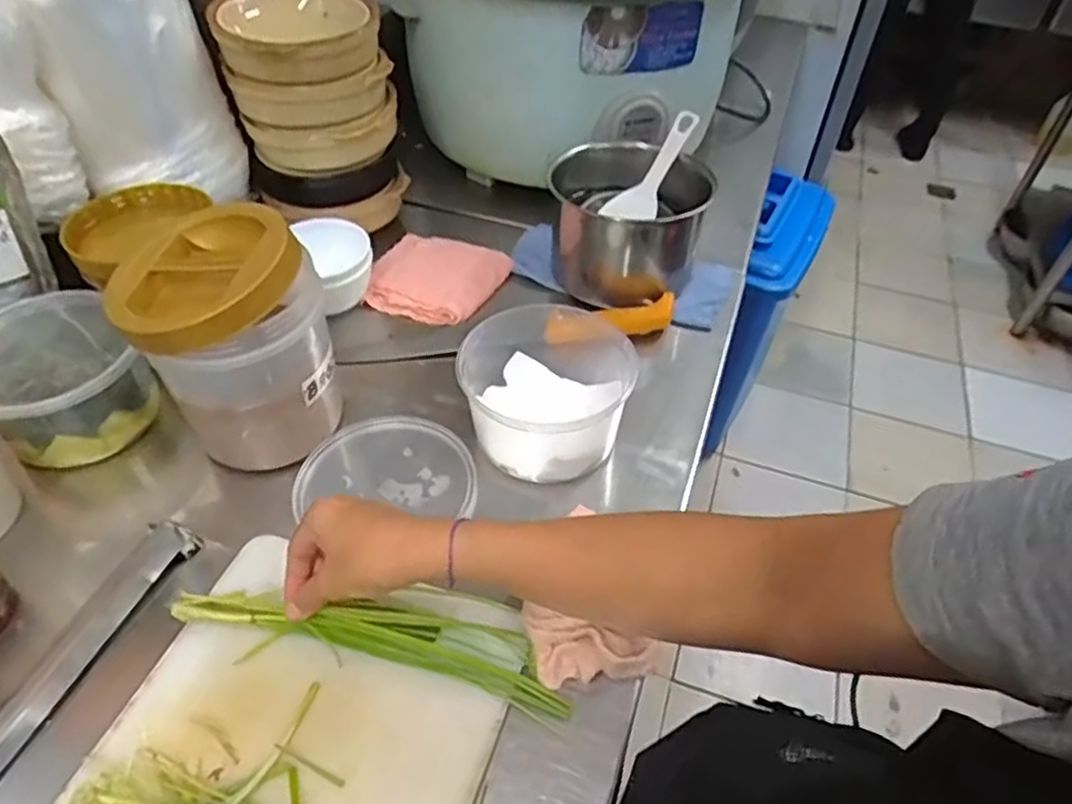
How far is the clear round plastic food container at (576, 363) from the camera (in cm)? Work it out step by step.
Endpoints: (455, 374), (639, 374)
Real size ≈ 15.8 cm
Apparent size = 639 - 455 = 184 px
Focal length ≈ 710 px
Depth = focal length · real size / apparent size = 710 · 15.8 / 184 = 61.0 cm
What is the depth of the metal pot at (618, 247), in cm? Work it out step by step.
Endpoints: (549, 187), (717, 187)
Real size ≈ 18.8 cm
Apparent size = 717 - 549 = 168 px
Depth = focal length · real size / apparent size = 710 · 18.8 / 168 = 79.5 cm
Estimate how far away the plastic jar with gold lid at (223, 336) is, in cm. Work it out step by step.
Endpoints: (162, 230), (317, 446)
Real size ≈ 21.5 cm
Apparent size = √((317 - 162)² + (446 - 230)²) = 266 px
Depth = focal length · real size / apparent size = 710 · 21.5 / 266 = 57.4 cm
